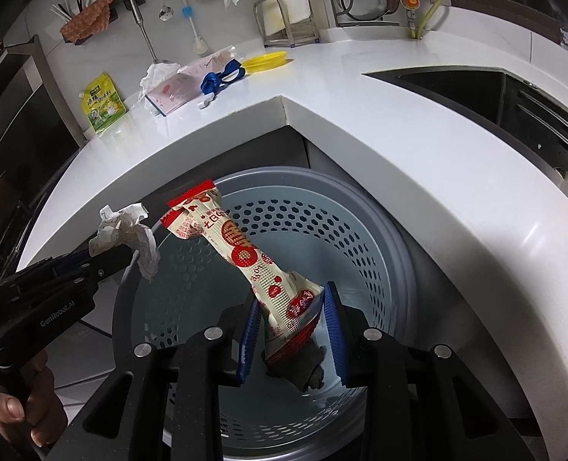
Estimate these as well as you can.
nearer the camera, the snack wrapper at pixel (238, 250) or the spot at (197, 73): snack wrapper at pixel (238, 250)
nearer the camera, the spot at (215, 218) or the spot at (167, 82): spot at (215, 218)
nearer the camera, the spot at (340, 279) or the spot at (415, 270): spot at (415, 270)
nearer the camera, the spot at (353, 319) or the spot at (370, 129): spot at (353, 319)
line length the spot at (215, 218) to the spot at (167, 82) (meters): 0.30
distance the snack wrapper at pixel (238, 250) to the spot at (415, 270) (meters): 0.11
